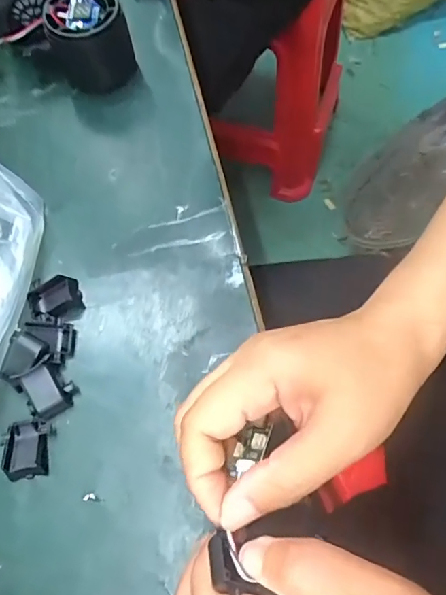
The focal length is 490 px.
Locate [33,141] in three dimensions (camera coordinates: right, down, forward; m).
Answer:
(-0.145, -0.119, 0.374)

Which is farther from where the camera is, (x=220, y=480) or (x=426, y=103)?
(x=426, y=103)

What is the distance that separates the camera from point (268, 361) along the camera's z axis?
8.11 inches

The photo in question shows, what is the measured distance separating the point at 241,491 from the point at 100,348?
0.465 feet

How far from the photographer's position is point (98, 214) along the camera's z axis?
1.144 ft

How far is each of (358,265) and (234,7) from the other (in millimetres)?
571

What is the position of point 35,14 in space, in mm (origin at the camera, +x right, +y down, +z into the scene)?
(-140, -211, 368)

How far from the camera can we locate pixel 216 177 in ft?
1.122

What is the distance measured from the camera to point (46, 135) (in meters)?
0.376

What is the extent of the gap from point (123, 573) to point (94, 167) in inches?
10.72

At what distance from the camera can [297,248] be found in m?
1.231

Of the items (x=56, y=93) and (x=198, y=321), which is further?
(x=56, y=93)

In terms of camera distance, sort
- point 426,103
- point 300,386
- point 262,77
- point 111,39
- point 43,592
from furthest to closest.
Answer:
point 426,103 → point 262,77 → point 111,39 → point 43,592 → point 300,386

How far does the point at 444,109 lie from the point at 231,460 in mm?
1039

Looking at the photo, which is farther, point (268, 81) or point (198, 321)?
point (268, 81)

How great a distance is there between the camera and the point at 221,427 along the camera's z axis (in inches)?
8.09

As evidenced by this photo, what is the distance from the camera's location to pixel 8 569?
10.30 inches

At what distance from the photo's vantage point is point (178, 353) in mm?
302

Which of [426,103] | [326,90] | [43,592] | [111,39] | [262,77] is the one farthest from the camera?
[426,103]

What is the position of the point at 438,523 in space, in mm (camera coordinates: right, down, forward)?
(127, 133, 284)

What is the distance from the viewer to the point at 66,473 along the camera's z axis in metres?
0.279

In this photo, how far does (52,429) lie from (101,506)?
5.4 cm
